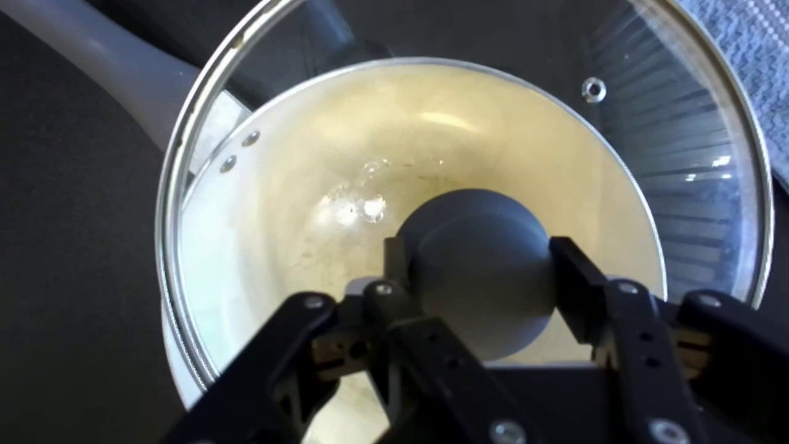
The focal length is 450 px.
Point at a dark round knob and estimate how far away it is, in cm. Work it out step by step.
Location: (481, 278)
Endpoints: (412, 213), (548, 320)
Span in pixels = sqrt((548 - 412)^2 + (320 - 213)^2) = 173 px
Actual span: about 5.9 cm
Distance = focal length * actual span / span in pixels = 450 * 5.9 / 173 = 15.3 cm
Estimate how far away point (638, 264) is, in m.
0.213
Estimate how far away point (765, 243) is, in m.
0.197
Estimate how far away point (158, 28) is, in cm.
29.0
